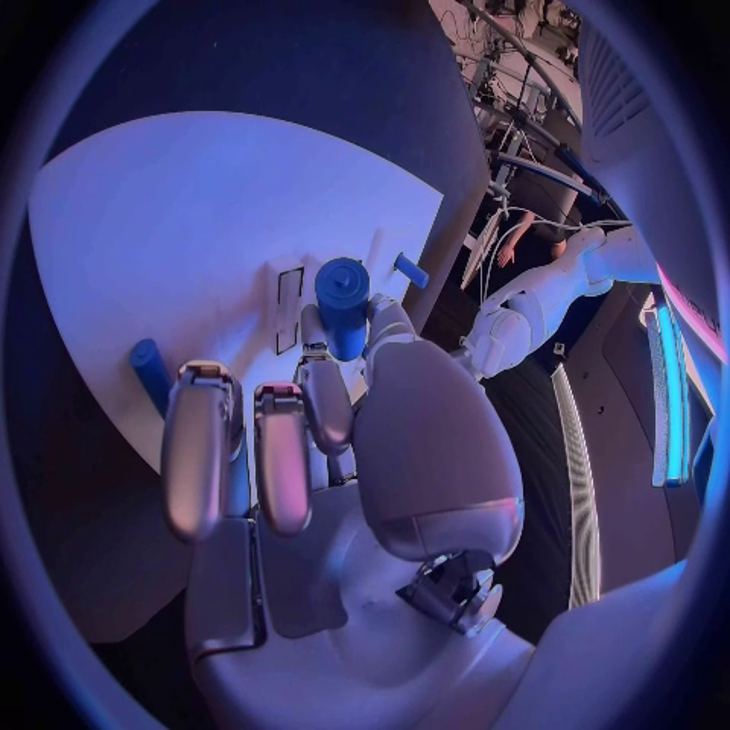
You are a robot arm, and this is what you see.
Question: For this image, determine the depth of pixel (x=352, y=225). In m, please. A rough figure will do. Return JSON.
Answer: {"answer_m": 0.15}

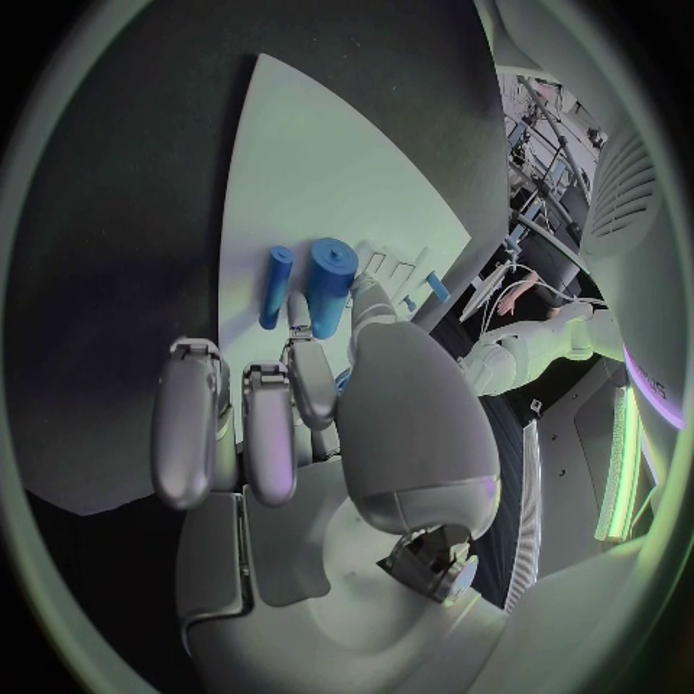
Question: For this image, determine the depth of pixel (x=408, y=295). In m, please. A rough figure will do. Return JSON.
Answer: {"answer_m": 0.28}

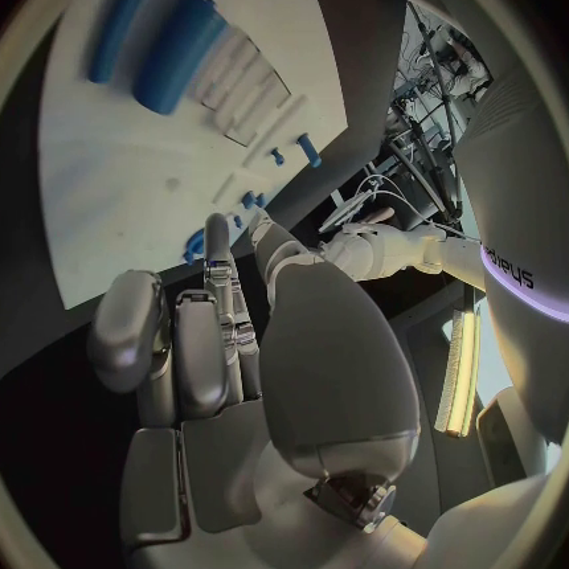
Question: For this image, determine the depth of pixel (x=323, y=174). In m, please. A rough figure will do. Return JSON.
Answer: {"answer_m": 0.46}

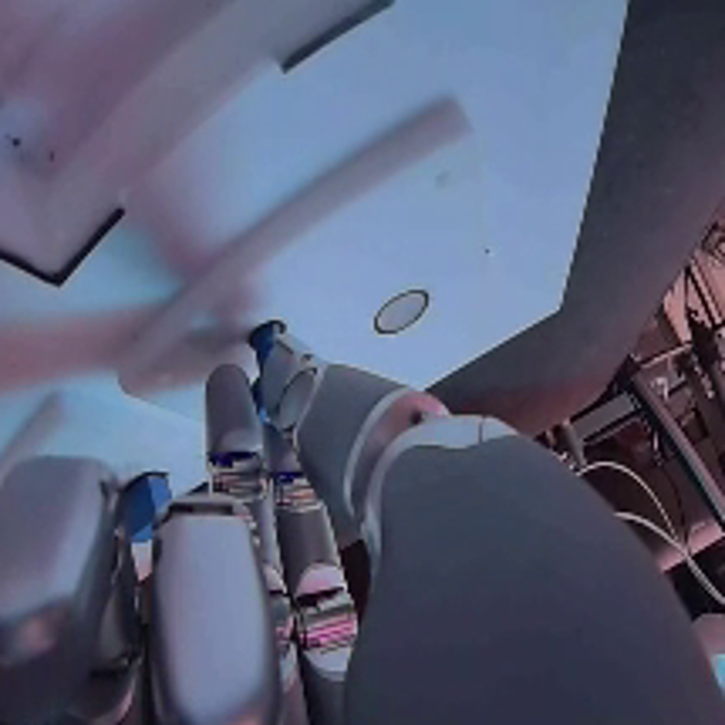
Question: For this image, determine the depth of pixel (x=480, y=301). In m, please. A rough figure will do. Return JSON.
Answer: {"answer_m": 0.20}

